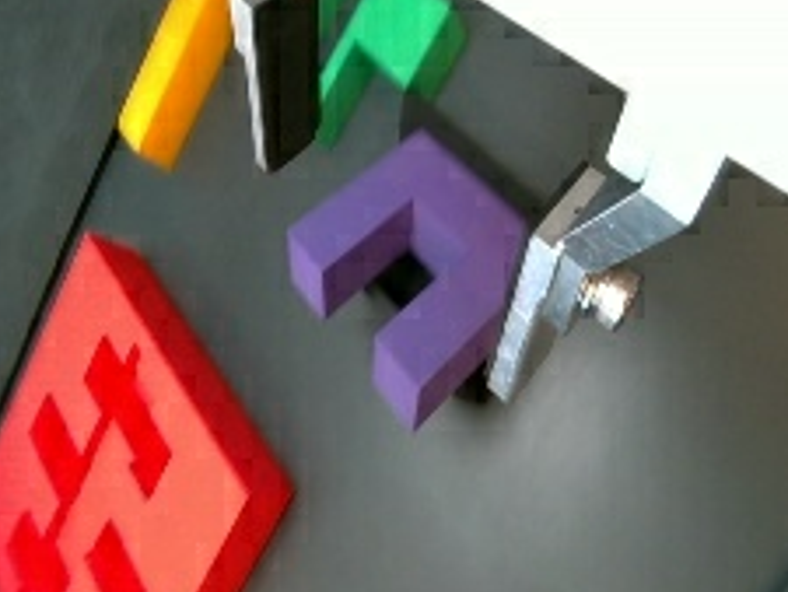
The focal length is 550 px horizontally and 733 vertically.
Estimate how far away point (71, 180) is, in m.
0.516
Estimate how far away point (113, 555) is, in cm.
42.8
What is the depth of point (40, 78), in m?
0.487
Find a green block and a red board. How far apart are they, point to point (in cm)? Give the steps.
Green block: at (404, 26), depth ≈ 34.2 cm
Red board: at (124, 502), depth ≈ 39.1 cm
Difference across the image ≈ 30.5 cm
Depth difference = 39.1 - 34.2 = 4.9 cm
Distance = sqrt(difference across the image^2 + depth difference^2) = sqrt(30.5^2 + 4.9^2) = 30.9 cm
